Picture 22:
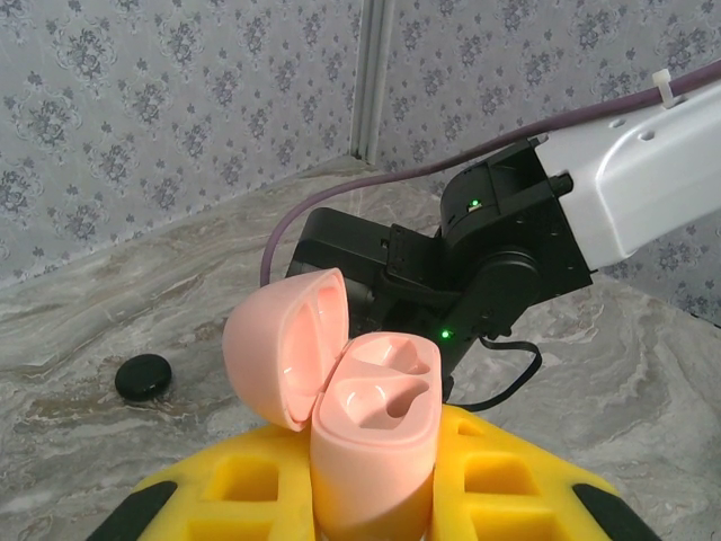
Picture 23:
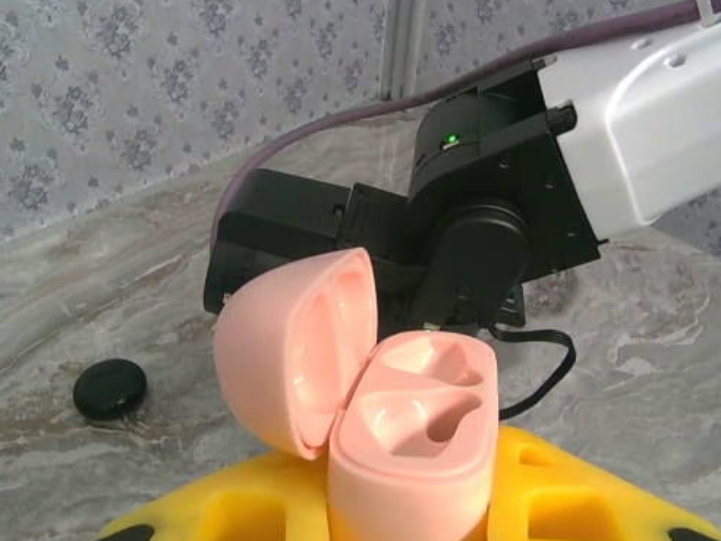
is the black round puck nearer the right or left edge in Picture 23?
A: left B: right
A: left
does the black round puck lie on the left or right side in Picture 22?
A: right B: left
B: left
